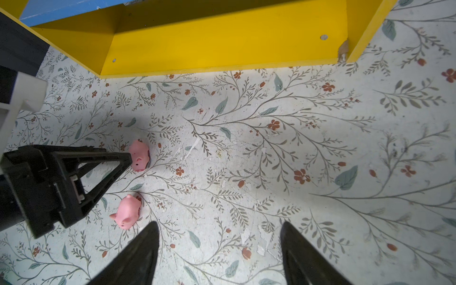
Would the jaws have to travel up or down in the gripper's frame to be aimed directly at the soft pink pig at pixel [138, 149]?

Down

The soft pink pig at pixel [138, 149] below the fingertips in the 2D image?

No

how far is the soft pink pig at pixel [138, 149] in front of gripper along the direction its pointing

18.0 cm

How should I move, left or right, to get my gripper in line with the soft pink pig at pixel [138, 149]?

Left

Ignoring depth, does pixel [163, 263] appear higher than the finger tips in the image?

No

